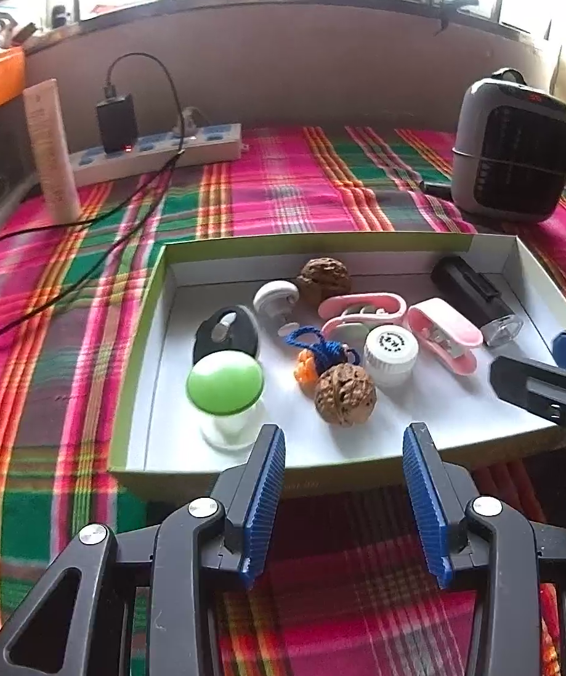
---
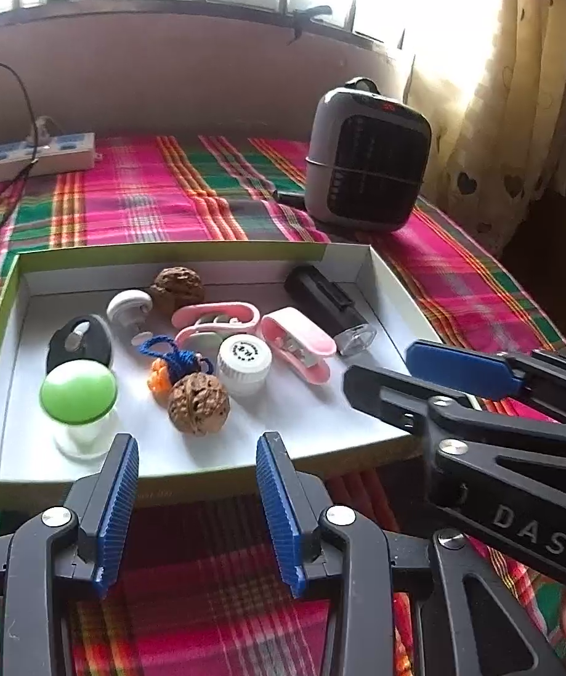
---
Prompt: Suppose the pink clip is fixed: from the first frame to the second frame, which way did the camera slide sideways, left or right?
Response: right

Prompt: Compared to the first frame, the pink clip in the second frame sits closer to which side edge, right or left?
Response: left

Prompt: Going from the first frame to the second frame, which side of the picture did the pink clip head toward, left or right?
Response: left

